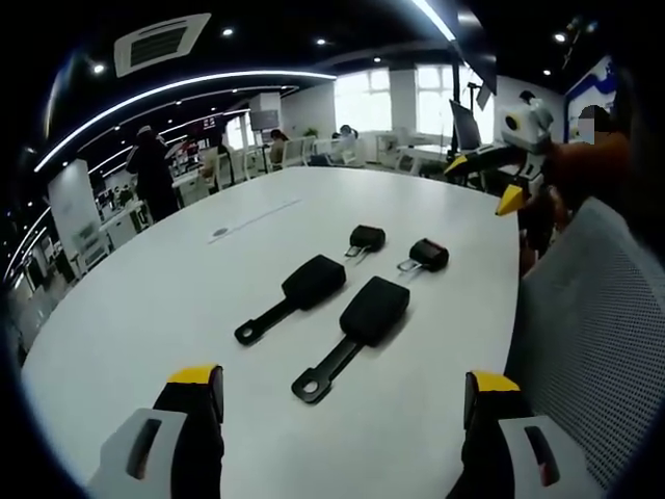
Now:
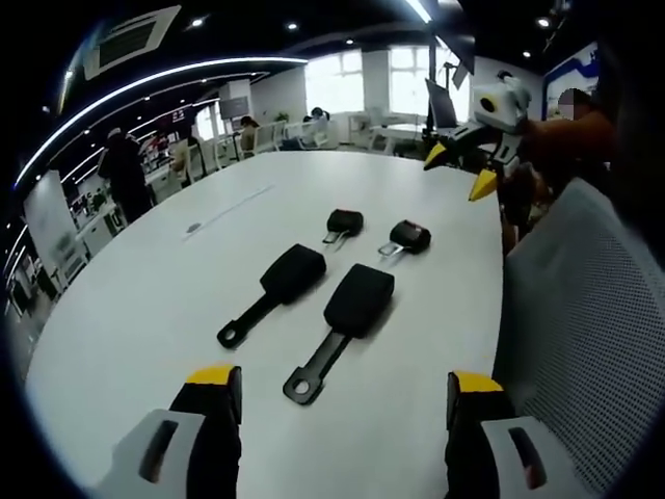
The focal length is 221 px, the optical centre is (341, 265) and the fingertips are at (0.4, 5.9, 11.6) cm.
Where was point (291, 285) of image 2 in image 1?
[310, 292]
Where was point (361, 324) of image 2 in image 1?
[374, 334]
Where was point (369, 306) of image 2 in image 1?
[383, 317]
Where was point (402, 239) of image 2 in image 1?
[421, 257]
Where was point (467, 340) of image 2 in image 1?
[478, 353]
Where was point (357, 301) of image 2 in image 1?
[373, 311]
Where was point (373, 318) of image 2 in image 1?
[386, 328]
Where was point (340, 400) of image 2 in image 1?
[349, 401]
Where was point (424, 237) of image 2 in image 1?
[442, 256]
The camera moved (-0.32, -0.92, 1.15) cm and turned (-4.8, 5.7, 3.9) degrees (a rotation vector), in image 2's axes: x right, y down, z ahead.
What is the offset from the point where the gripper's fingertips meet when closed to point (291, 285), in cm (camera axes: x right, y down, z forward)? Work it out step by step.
Same point in image 1: (310, 292)
Lens distortion: small
With the camera's turn undone = (310, 292) rotated by (4.8, -5.7, -3.9) degrees = (289, 277)
Disparity in y = 277 - 285 = -8 px, too small to triangulate
Estimated depth: about 24.1 cm
Right of the camera = (x - centre x) * depth / focal length = (291 - 341) * 24.1 / 221 = -5.5 cm
Down from the camera = (y - centre y) * depth / focal length = (285 - 265) * 24.1 / 221 = 2.2 cm
From the fingertips = (right, down, depth) - fingertips = (-5.5, 2.2, 24.1) - (0.4, 5.9, 11.6) = (-5.9, -3.7, 12.5) cm
If I closed now, would that point be between the fingertips? no
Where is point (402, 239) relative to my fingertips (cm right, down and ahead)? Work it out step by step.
Same point in image 1: (421, 257)
Lens distortion: small
With the camera's turn undone = (421, 257) rotated by (4.8, -5.7, -3.9) degrees = (396, 234)
Disparity in x = 396 - 402 = -6 px, too small to triangulate
Estimated depth: about 29.9 cm
Right of the camera: about 8.5 cm
Down from the camera: about -3.6 cm
From the fingertips = (right, down, depth) - fingertips = (8.5, -3.6, 29.9) - (0.4, 5.9, 11.6) = (8.1, -9.5, 18.3) cm
If I closed now, would that point be between the fingertips? no
